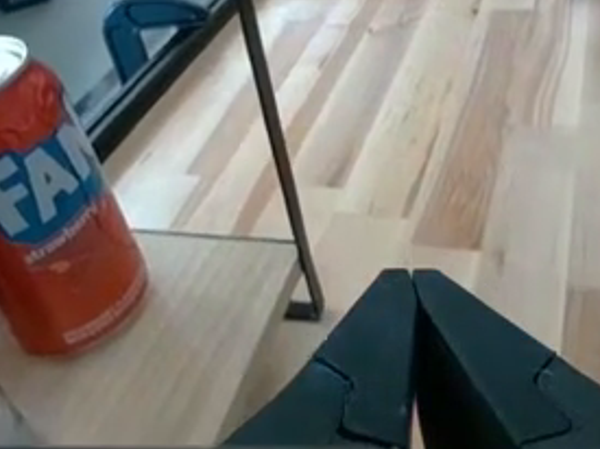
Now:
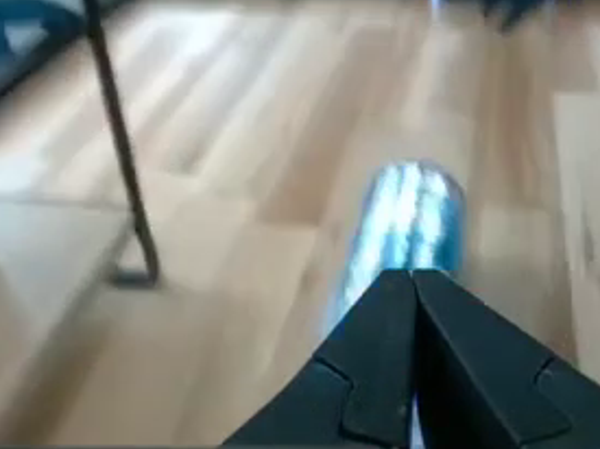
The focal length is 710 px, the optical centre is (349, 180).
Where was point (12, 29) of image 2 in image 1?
[148, 35]
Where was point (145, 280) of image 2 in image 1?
[309, 312]
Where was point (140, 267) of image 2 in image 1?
[305, 299]
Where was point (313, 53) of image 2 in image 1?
[450, 42]
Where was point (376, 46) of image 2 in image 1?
[516, 31]
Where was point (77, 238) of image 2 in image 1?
[247, 281]
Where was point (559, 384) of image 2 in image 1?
on the gripper
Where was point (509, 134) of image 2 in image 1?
out of view
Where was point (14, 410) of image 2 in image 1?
out of view
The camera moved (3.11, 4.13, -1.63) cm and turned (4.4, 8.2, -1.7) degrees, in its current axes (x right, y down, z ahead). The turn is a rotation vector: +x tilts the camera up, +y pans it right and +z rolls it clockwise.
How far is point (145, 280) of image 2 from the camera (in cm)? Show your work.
In image 1: (309, 312)
Lens distortion: small
Without the rotation = (309, 312) rotated by (-4.4, -8.2, 1.7) degrees = (199, 370)
Disparity in y = 370 - 280 = 90 px
Pixels from centre = 370 - 180 = 190 px
Depth = (focal length × move down - pixels from centre × move ahead) / disparity = (710 × 4.13 - 190 × (-1.63)) / 90 = (2932.3 - (-309.7)) / 90 = 3242 / 90 = 36.0 cm
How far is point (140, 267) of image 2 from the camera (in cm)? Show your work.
In image 1: (305, 299)
Lens distortion: small
Without the rotation = (305, 299) rotated by (-4.4, -8.2, 1.7) degrees = (195, 356)
Disparity in y = 356 - 267 = 89 px
Pixels from centre = 356 - 180 = 176 px
Depth = (focal length × move down - pixels from centre × move ahead) / disparity = (710 × 4.13 - 176 × (-1.63)) / 89 = (2932.3 - (-286.88)) / 89 = 3219.18 / 89 = 36.2 cm
